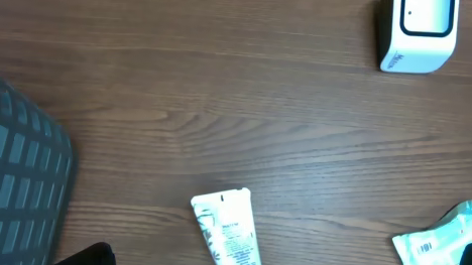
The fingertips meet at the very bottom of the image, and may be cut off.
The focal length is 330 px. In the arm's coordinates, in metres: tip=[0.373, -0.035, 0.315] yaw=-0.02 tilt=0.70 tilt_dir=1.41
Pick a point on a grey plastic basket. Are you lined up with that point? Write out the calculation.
Grey plastic basket: at (16, 158)
Where the gripper would land if it went straight down: (248, 234)
Gap right in the image ≈ -0.196 m
Gap up in the image ≈ 0.060 m
Image right, in the arm's axes = (cos(yaw), sin(yaw)) = (cos(-0.02), sin(-0.02)) = (1.000, -0.020)
Image up, in the arm's axes = (-sin(yaw), cos(yaw)) = (0.020, 1.000)
Move = gap right * image right + gap up * image up = -0.196 * (1.000, -0.020) + 0.060 * (0.020, 1.000) = (-0.195, 0.064) m
Target = tip + move = (0.373, -0.035) + (-0.195, 0.064) = (0.178, 0.029) m
Distance to move = sqrt((-0.195)^2 + 0.064^2) = 0.205 m
Lined up (within 0.02 m)? 0.205 >= 0.02, so no
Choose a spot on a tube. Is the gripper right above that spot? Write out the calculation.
Tube: at (223, 207)
Where the gripper would land if it went straight down: (248, 234)
Gap right in the image ≈ -0.032 m
Gap up in the image ≈ 0.030 m
Image right, in the arm's axes = (cos(yaw), sin(yaw)) = (cos(-0.02), sin(-0.02)) = (1.000, -0.020)
Image up, in the arm's axes = (-sin(yaw), cos(yaw)) = (0.020, 1.000)
Move = gap right * image right + gap up * image up = -0.032 * (1.000, -0.020) + 0.030 * (0.020, 1.000) = (-0.031, 0.031) m
Target = tip + move = (0.373, -0.035) + (-0.031, 0.031) = (0.342, -0.004) m
Distance to move = sqrt((-0.031)^2 + 0.031^2) = 0.044 m
Lined up (within 0.02 m)? 0.044 >= 0.02, so no
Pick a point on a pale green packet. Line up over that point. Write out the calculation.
Pale green packet: at (429, 249)
Where the gripper would land if it went straight down: (248, 234)
Gap right in the image ≈ 0.223 m
Gap up in the image ≈ -0.017 m
Image right, in the arm's axes = (cos(yaw), sin(yaw)) = (cos(-0.02), sin(-0.02)) = (1.000, -0.020)
Image up, in the arm's axes = (-sin(yaw), cos(yaw)) = (0.020, 1.000)
Move = gap right * image right + gap up * image up = 0.223 * (1.000, -0.020) + (-0.017) * (0.020, 1.000) = (0.223, -0.021) m
Target = tip + move = (0.373, -0.035) + (0.223, -0.021) = (0.596, -0.056) m
Distance to move = sqrt(0.223^2 + (-0.021)^2) = 0.224 m
Lined up already (within 0.02 m)? 0.224 >= 0.02, so no
